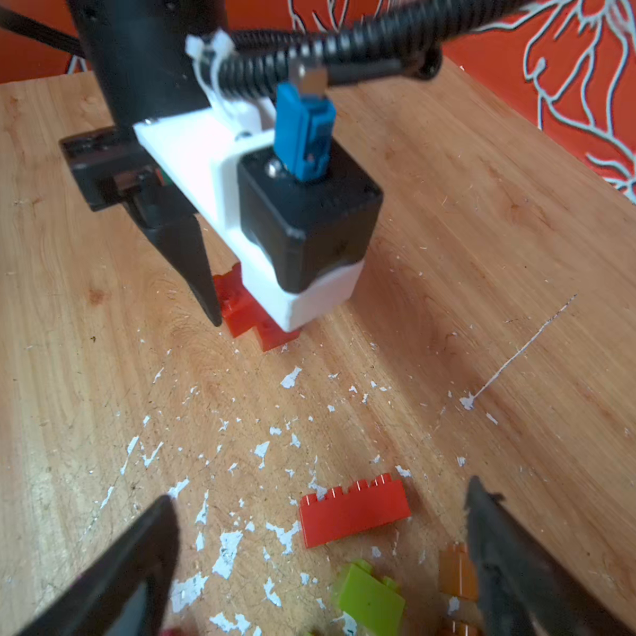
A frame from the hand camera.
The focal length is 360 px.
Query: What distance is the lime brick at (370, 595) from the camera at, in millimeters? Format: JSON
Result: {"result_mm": 187}
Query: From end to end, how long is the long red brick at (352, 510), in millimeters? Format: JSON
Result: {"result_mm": 64}
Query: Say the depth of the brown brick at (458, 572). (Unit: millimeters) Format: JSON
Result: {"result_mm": 203}
